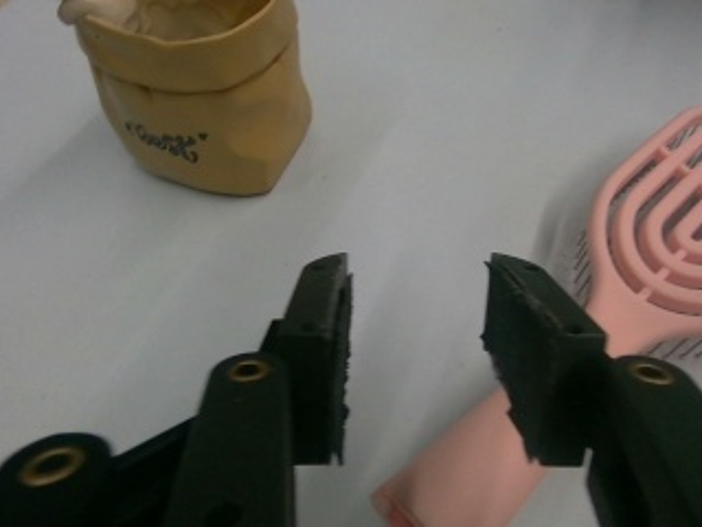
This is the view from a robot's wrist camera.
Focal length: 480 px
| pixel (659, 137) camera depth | 17.5 cm. |
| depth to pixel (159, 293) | 19.3 cm. |
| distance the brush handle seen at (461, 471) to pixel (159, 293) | 13.4 cm. |
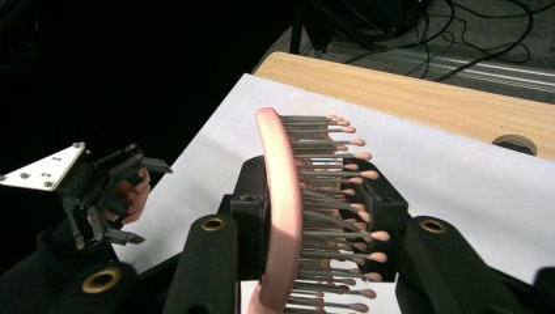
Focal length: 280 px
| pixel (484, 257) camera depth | 32.4 cm. |
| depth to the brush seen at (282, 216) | 7.4 cm. |
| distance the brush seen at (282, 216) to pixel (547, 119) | 47.1 cm. |
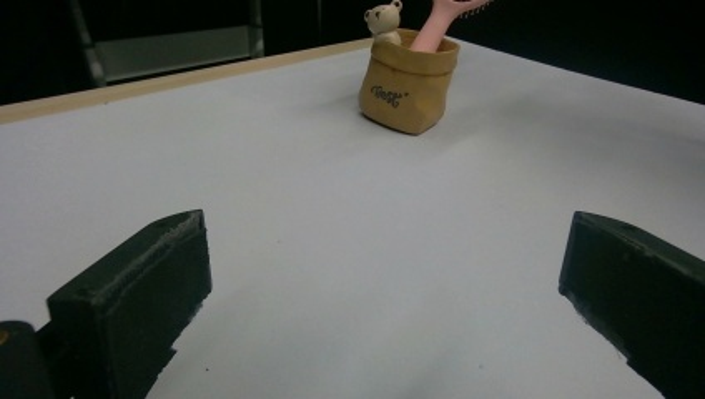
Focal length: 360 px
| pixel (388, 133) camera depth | 34.4 cm. |
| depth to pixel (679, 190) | 31.3 cm. |
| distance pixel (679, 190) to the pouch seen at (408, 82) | 25.6 cm. |
